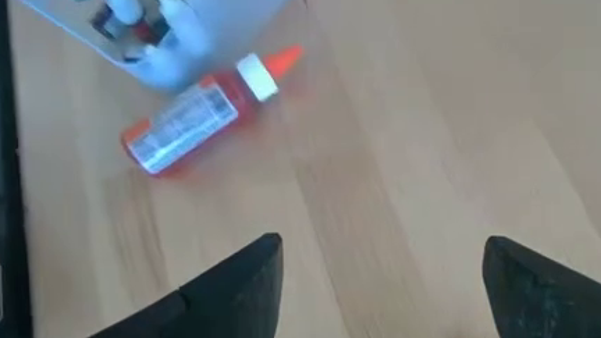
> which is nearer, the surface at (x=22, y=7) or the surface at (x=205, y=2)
Of the surface at (x=22, y=7) and the surface at (x=205, y=2), the camera is closer to the surface at (x=205, y=2).
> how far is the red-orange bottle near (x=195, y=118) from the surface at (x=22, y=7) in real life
The straight-line distance between the surface at (x=22, y=7) and the red-orange bottle near (x=195, y=118) is 232 mm.
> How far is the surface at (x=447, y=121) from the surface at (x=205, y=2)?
The distance of the surface at (x=447, y=121) from the surface at (x=205, y=2) is about 154 mm.
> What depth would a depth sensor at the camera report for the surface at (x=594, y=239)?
The surface at (x=594, y=239) is at a depth of 218 mm.
